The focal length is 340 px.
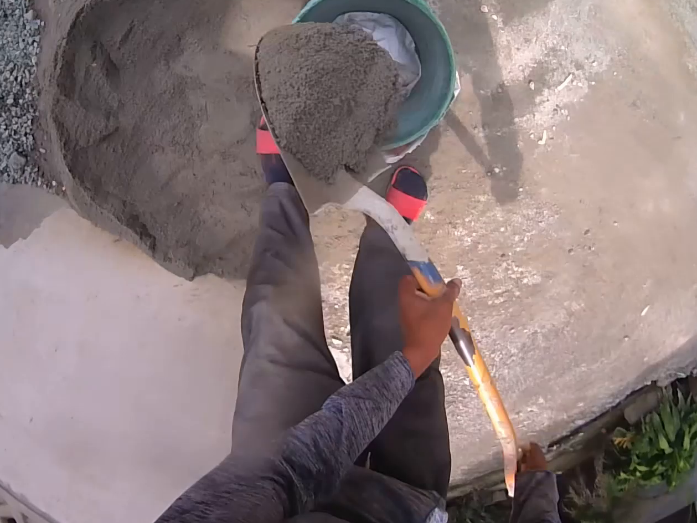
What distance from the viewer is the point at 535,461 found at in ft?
1.949

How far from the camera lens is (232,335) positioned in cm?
101.4

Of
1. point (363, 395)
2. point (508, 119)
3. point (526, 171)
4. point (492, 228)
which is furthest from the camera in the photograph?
point (492, 228)

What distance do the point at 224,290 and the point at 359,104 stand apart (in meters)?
0.893

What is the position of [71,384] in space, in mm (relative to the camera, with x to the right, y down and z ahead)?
(-737, 344, 650)

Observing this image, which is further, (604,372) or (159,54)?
(604,372)

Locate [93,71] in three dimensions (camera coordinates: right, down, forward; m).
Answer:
(-0.713, -0.546, 0.652)

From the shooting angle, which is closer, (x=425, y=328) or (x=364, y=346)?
(x=425, y=328)

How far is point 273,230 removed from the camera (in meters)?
0.781

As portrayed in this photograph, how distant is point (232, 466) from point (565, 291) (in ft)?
4.502

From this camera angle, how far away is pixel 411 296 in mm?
477

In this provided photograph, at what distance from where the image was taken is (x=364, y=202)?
0.469 meters

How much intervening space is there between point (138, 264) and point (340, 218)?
72.2 cm

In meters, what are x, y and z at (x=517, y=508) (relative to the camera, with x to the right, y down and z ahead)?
(0.324, 0.452, 0.449)

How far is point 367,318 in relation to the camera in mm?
751

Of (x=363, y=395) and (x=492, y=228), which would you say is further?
(x=492, y=228)

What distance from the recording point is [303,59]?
348 mm

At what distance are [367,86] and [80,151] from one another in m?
0.979

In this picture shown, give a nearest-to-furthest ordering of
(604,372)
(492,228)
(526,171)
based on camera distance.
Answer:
(526,171)
(492,228)
(604,372)

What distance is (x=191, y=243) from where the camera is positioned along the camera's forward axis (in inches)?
44.34

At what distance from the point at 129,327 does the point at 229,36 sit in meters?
0.881

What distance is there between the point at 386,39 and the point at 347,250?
2.293 ft

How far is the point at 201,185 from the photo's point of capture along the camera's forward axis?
40.37 inches
